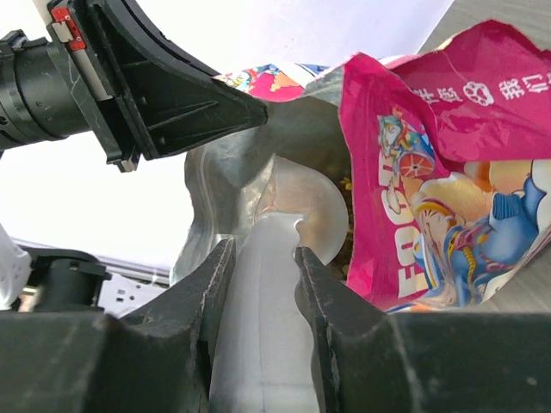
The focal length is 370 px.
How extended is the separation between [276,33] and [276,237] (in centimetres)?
53.8

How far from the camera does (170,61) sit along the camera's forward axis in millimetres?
218

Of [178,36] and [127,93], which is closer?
[127,93]

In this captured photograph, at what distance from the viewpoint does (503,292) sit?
1.221 feet

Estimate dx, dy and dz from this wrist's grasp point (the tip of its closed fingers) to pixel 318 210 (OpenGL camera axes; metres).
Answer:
(0.024, 0.015, -0.034)

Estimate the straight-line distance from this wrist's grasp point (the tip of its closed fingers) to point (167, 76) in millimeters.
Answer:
133

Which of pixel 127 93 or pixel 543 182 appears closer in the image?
pixel 127 93

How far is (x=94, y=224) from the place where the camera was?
2.490 feet

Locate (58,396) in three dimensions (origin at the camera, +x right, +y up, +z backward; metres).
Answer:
(-0.018, -0.016, -0.031)

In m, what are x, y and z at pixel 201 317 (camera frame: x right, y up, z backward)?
(-0.015, -0.023, -0.077)

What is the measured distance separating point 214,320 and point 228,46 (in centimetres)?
58.5

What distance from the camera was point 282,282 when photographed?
0.120m

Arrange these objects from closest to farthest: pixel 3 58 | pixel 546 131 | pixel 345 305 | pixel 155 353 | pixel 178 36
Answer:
pixel 155 353
pixel 345 305
pixel 3 58
pixel 546 131
pixel 178 36

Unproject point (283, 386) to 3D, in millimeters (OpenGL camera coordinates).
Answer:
(2, -41, -85)

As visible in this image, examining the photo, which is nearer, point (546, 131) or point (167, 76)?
point (167, 76)

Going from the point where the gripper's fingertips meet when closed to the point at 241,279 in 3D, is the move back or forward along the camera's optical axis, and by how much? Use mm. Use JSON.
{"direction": "back", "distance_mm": 30}

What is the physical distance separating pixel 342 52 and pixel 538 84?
17.35 inches

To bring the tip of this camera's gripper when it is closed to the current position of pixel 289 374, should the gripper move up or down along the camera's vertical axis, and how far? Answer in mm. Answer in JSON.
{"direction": "down", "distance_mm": 23}

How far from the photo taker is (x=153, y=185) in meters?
0.730

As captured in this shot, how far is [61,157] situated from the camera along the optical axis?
648mm

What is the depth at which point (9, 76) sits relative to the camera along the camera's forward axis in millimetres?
205

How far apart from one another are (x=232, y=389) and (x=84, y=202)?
2.409ft

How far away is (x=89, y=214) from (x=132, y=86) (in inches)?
23.81

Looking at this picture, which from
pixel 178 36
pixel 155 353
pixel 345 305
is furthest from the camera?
pixel 178 36

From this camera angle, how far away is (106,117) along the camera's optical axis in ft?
0.693

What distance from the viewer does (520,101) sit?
0.248 m

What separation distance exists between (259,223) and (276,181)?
1.40 inches
